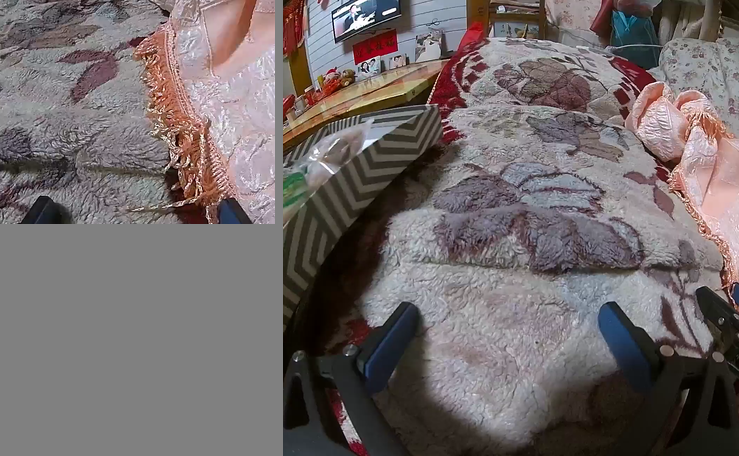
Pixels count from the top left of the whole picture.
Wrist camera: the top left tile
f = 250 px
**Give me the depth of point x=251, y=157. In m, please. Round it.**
It's roughly 0.11 m from the lens.

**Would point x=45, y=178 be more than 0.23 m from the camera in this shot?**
no

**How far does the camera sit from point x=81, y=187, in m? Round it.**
Approximately 0.12 m.

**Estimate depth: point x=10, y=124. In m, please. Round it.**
It's roughly 0.13 m from the lens.

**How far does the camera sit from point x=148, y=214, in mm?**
109 mm from the camera.

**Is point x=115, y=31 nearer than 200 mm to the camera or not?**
no

